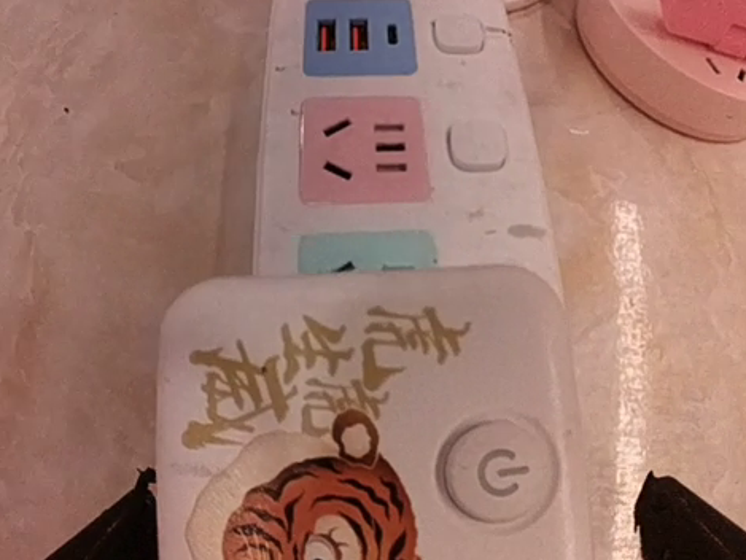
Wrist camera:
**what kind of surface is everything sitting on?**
glossy, beige-pink, marble-look surface

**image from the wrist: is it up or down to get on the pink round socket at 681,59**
Up.

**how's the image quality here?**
It's a bit soft and grainy with a warm pinkish cast, plus a bright glare streak on the right.

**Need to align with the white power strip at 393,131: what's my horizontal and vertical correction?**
Left 0.001 m; up 0.048 m.

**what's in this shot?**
A white power strip with coloured socket panels lies on a glossy surface, with a white box-like device bearing a tiger picture and a power button in front of it, and part of a round pink object at the top right.

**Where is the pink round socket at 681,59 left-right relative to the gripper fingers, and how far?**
Right 0.101 m.

